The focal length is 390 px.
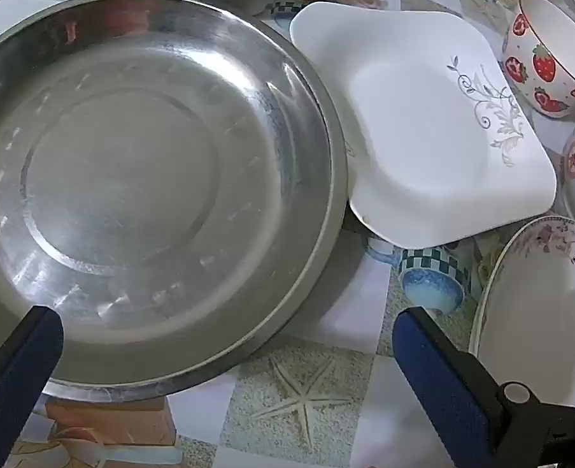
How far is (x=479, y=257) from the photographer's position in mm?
226

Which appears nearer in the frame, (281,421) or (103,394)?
(103,394)

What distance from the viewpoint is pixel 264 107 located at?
0.220m

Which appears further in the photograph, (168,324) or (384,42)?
(384,42)

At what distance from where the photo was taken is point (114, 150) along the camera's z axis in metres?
0.198

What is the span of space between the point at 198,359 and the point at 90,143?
134 mm

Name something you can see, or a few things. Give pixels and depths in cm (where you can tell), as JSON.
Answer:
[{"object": "large steel plate", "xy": [125, 180], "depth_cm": 19.5}, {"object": "strawberry bowl", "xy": [552, 58]}, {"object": "square white dish", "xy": [430, 129], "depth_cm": 24.1}]

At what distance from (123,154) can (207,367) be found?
0.408 feet

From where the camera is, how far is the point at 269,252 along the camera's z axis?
0.197m

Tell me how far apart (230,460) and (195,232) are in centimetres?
11.6

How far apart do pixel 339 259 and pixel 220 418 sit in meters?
0.100

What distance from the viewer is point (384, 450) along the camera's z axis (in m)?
0.179

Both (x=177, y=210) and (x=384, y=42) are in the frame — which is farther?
(x=384, y=42)

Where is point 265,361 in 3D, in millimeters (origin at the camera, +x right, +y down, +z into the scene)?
(-9, 62, 183)

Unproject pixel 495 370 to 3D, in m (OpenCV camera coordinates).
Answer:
(0.125, 0.081, 0.199)

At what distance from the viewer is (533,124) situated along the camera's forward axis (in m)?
0.279

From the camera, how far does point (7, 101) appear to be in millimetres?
186

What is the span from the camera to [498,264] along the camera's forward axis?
19.2cm
